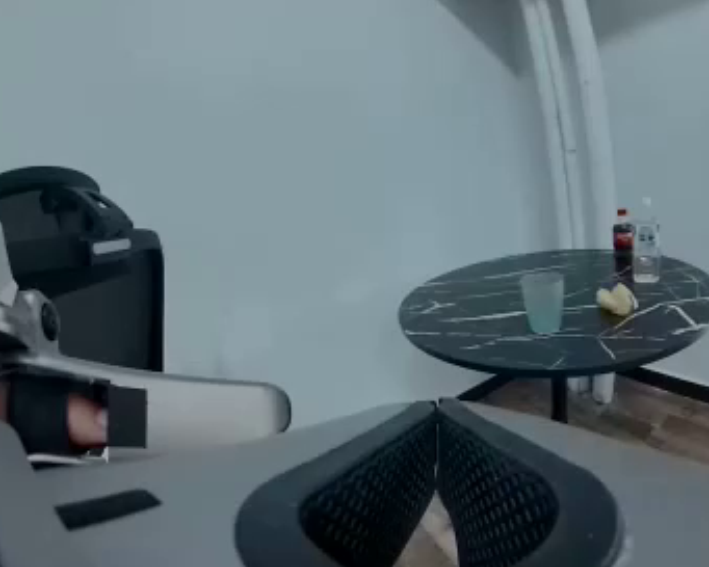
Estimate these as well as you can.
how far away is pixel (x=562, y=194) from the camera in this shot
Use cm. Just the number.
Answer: 100.3
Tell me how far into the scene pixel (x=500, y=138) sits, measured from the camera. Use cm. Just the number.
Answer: 122.1
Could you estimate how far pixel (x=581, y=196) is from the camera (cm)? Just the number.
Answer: 93.8
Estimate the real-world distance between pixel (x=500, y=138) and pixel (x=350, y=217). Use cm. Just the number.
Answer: 80.8
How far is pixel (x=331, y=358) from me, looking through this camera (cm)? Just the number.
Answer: 112.1
